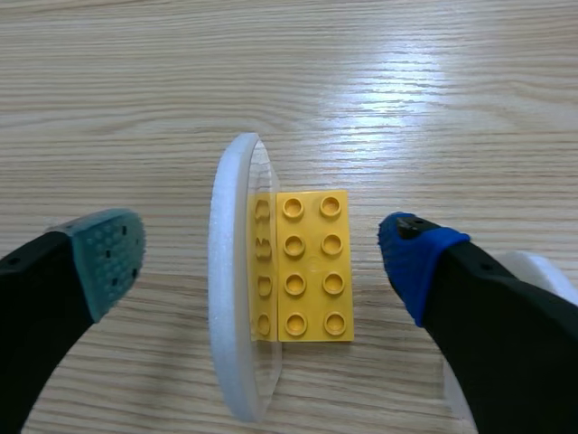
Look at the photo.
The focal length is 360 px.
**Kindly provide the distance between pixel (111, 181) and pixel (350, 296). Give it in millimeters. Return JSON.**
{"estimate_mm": 146}

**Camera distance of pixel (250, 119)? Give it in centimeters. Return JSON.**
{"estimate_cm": 19.4}

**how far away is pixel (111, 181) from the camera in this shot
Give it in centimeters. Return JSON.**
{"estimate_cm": 19.8}

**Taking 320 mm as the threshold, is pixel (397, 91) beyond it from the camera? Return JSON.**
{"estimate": false}

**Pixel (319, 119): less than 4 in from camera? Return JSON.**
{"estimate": false}

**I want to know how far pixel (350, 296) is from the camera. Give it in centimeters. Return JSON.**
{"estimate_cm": 15.2}

